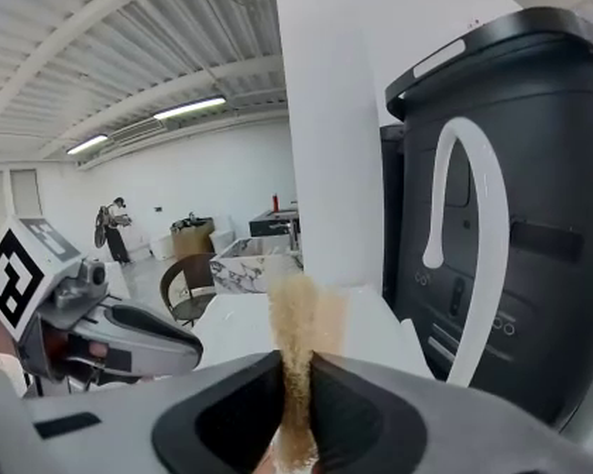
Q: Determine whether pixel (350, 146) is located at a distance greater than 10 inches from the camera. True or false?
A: true
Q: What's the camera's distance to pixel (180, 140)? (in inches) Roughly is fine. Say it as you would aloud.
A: one hundred sixty-four inches
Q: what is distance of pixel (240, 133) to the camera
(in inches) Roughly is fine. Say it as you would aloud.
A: one hundred sixty-two inches
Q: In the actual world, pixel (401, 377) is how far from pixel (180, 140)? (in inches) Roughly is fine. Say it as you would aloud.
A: two hundred eleven inches
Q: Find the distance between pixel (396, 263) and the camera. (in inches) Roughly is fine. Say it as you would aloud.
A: twenty-six inches
